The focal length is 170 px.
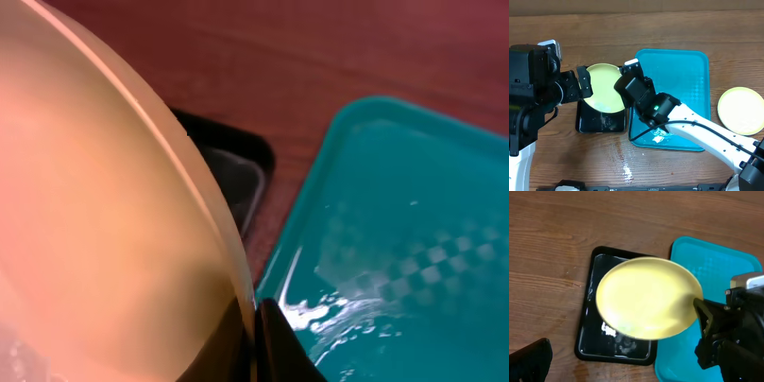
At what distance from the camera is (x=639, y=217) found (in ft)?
1.682

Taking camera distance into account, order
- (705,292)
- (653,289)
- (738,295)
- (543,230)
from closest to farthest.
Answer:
(738,295) → (653,289) → (543,230) → (705,292)

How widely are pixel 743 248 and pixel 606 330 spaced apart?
1.669 ft

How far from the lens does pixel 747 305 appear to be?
0.608 ft

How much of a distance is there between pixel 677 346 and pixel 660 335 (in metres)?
0.136

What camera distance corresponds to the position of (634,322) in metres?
0.332

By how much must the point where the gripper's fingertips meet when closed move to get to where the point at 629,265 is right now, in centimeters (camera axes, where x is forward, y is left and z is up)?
(18.1, 1.0, 6.7)

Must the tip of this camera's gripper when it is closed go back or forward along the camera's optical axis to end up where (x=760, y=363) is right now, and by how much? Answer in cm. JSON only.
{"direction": "back", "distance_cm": 2.8}

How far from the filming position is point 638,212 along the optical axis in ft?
1.694

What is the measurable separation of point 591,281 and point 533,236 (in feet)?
0.616

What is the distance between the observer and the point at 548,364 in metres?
0.092

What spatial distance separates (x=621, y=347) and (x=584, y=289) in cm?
17.1

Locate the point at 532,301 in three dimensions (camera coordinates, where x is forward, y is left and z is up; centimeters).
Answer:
(40.5, 24.8, -3.6)

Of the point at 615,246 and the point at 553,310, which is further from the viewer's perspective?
the point at 615,246

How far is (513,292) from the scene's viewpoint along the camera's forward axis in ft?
1.316

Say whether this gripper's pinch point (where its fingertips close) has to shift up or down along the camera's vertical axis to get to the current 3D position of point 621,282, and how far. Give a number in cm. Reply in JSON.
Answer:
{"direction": "up", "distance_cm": 4.1}

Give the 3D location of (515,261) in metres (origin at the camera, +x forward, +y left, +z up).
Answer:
(0.417, 0.296, 0.060)

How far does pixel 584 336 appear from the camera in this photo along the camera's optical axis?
0.408 metres

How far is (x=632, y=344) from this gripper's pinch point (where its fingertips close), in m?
0.349

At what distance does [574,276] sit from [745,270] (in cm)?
51.5

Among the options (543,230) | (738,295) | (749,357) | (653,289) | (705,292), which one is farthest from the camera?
(705,292)

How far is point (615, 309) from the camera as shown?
0.316 meters

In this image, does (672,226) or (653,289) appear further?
(672,226)

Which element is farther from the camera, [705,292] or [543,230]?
[705,292]

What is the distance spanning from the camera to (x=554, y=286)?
1.388 feet

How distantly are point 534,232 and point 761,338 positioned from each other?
1.687 feet

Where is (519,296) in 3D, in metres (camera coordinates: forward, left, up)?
(0.402, 0.275, -0.024)
